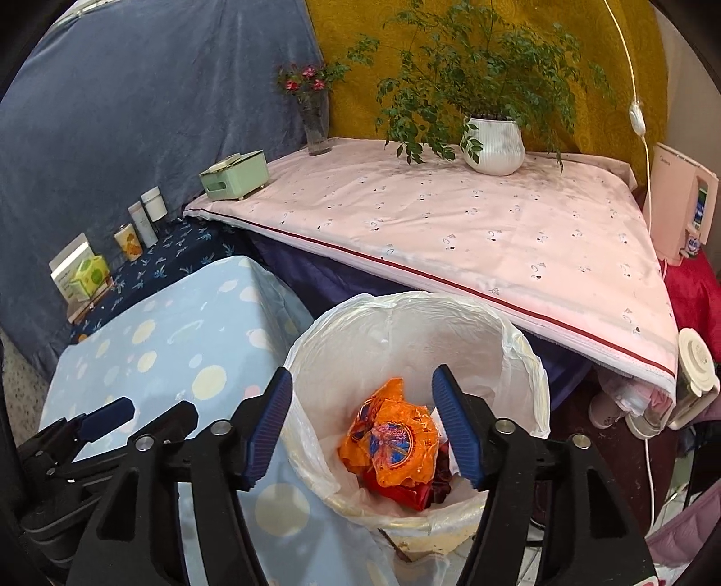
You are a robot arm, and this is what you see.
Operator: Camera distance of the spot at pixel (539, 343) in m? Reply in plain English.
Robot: That's 0.270 m.
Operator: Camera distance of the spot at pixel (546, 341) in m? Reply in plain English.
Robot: That's 0.264 m.
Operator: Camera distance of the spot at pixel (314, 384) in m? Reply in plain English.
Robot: That's 0.291 m.
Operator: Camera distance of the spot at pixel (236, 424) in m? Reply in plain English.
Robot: That's 0.078 m.
